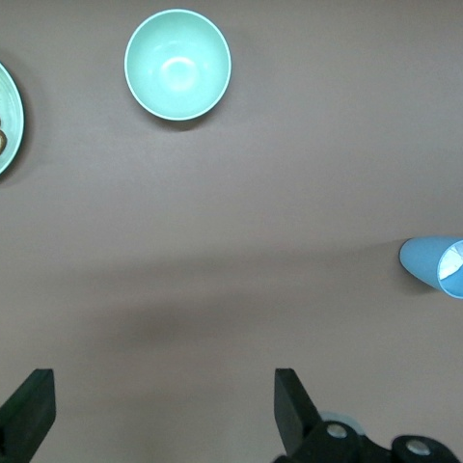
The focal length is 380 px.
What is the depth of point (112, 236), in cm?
55.0
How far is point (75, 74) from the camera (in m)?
0.514
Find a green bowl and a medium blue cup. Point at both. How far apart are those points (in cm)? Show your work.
Green bowl: pixel (178, 57), depth ≈ 51.1 cm
Medium blue cup: pixel (422, 253), depth ≈ 51.3 cm
Offset across the image ≈ 43.2 cm
Depth offset = 51.3 - 51.1 = 0.2 cm
Distance = sqrt(offset across the image^2 + depth offset^2) = sqrt(43.2^2 + 0.2^2) = 43.2 cm
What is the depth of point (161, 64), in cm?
51.1
